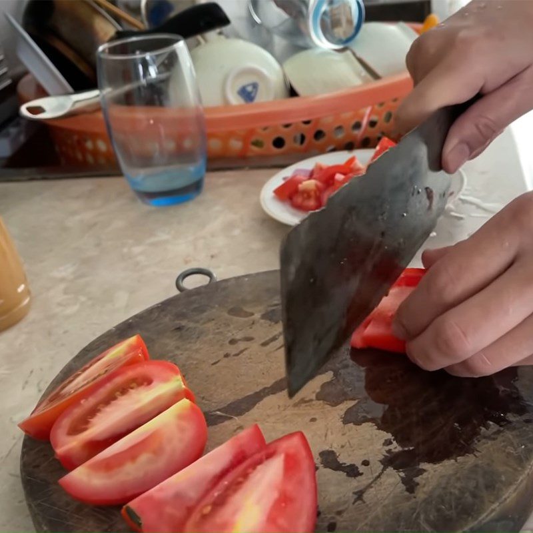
Can you estimate how long the red tomato located at (140, 457) is, in centimetres? Answer in a sentence.
Taking its longest dimension, the red tomato located at (140, 457) measures about 8.2 centimeters.

Before I do anything, I need to know how wide the clear glass tumbler located at (154, 116) is. (in centimetres) Answer in a sentence.
The clear glass tumbler located at (154, 116) is roughly 7.9 centimeters across.

camera to the cleaver knife located at (358, 247) distance pls
(in centimetres) Answer in a sentence.
The cleaver knife located at (358, 247) lies at roughly 55.3 centimeters from the camera.

What's the range from the camera to the white plate located at (325, 158), in centimetres? Answer in a sentence.
The depth at the white plate located at (325, 158) is 83.3 centimeters.

What's the camera's distance to the plate with chopped tomato located at (324, 181), in centimetres? Answer in a sentence.
The distance between the lens and the plate with chopped tomato located at (324, 181) is 77.4 centimeters.

Could you figure out which of the clear glass tumbler located at (154, 116) and the red tomato located at (140, 457) is farther away? Answer in a sentence.
Between the red tomato located at (140, 457) and the clear glass tumbler located at (154, 116), the one that lies farther from the camera is the clear glass tumbler.

The red tomato located at (140, 457) less wide than 1.9 centimeters? True or false?
false

length the plate with chopped tomato located at (324, 181) please
(in centimetres) Answer in a sentence.
At its longest, the plate with chopped tomato located at (324, 181) measures roughly 15.8 centimeters.

